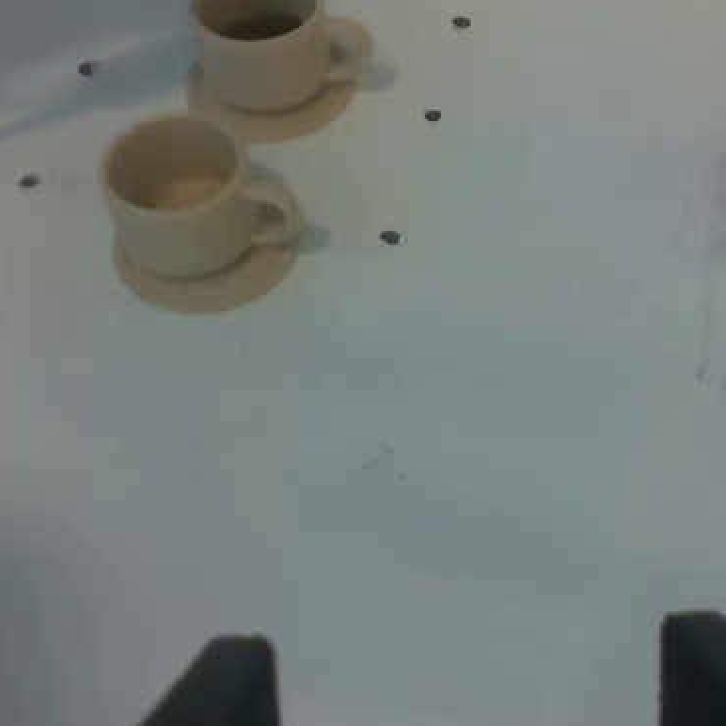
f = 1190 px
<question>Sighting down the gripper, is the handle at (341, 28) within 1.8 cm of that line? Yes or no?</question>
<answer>no</answer>
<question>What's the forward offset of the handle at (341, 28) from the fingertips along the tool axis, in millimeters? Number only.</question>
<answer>439</answer>
